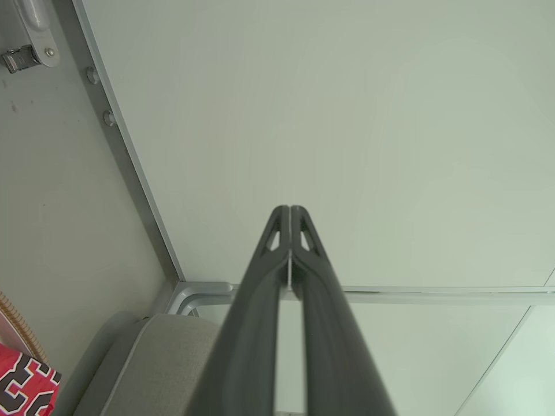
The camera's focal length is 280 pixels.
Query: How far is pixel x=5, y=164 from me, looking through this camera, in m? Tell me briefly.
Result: The z-distance from the camera to pixel x=5, y=164 is 0.461 metres.
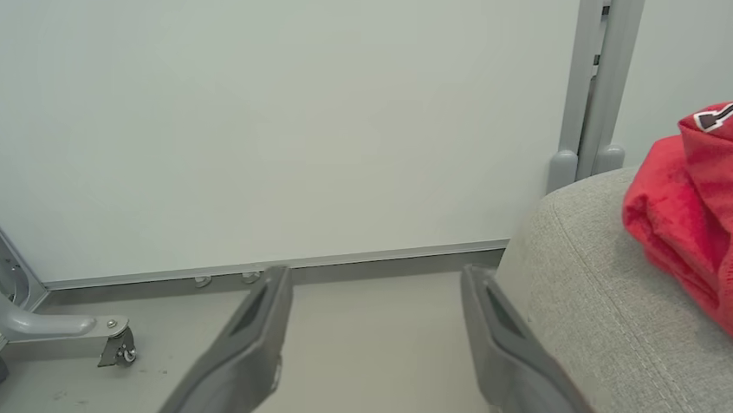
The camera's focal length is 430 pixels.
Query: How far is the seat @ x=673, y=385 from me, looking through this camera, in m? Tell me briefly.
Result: The z-distance from the camera to the seat @ x=673, y=385 is 0.217 metres.
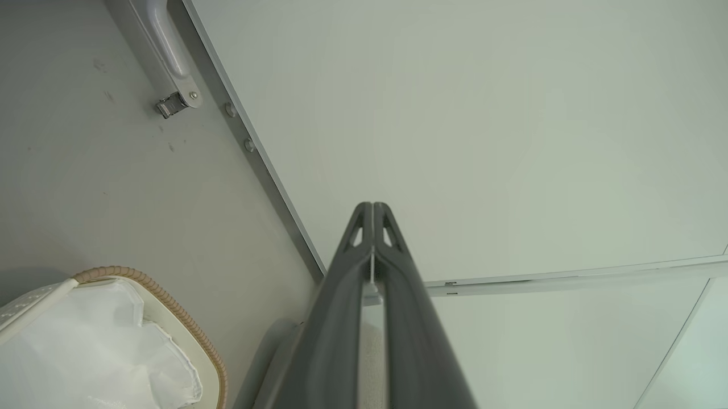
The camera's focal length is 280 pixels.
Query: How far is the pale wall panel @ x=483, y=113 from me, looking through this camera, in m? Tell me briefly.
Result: The z-distance from the camera to the pale wall panel @ x=483, y=113 is 0.572 metres.
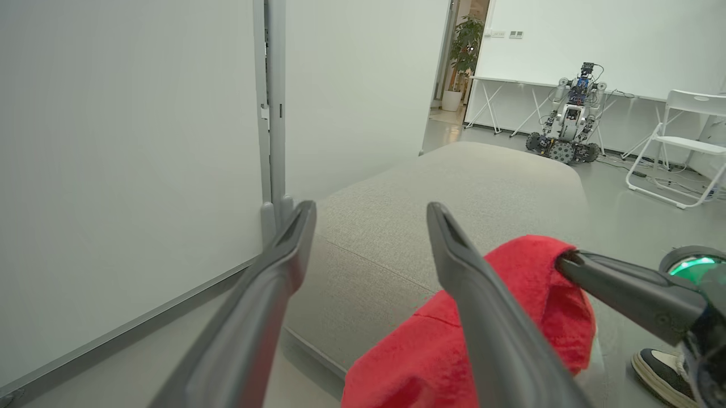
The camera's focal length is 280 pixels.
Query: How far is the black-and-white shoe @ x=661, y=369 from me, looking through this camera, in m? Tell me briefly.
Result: The z-distance from the camera to the black-and-white shoe @ x=661, y=369 is 0.576 metres.
